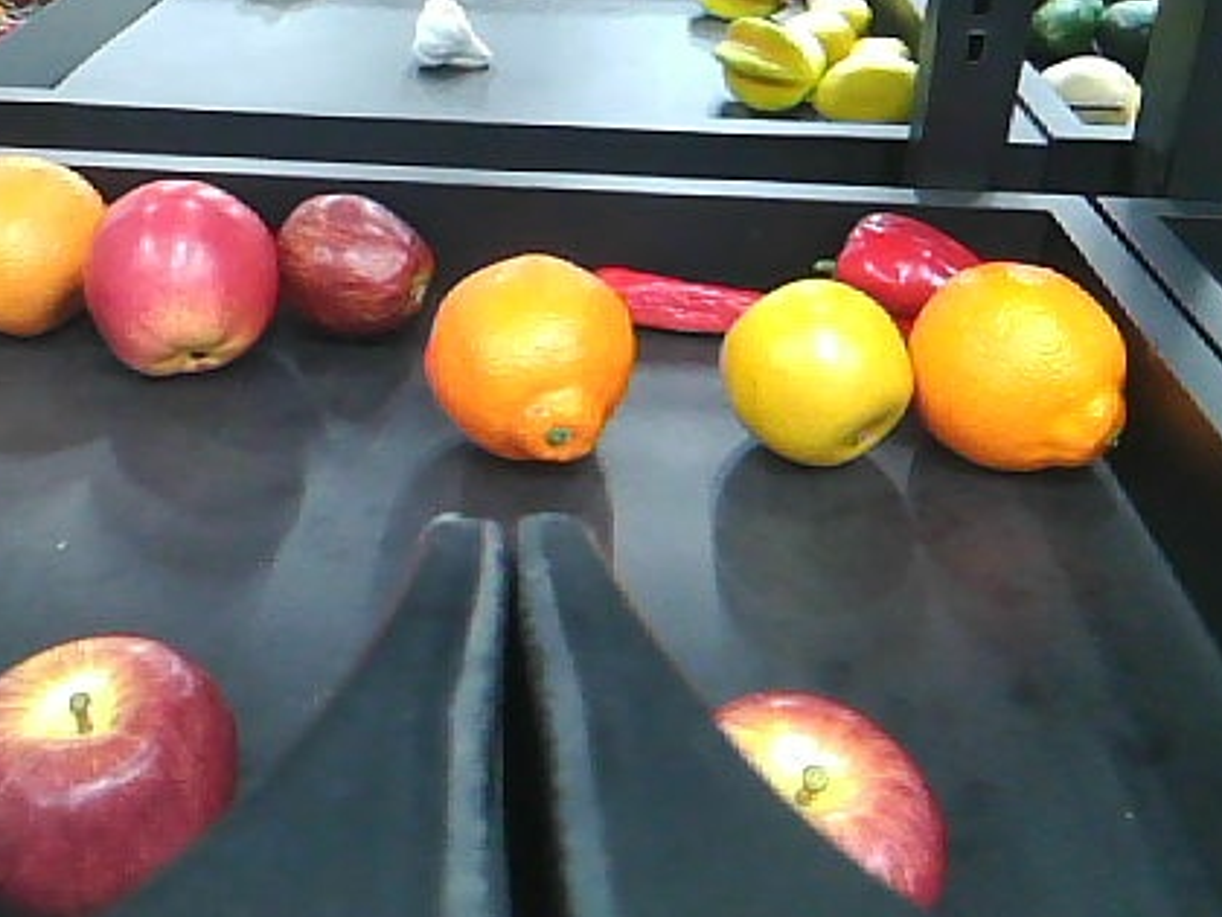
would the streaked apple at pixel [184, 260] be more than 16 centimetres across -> no
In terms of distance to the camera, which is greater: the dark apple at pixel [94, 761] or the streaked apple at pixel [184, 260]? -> the streaked apple
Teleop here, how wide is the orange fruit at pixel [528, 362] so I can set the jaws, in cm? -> 9.1 centimetres
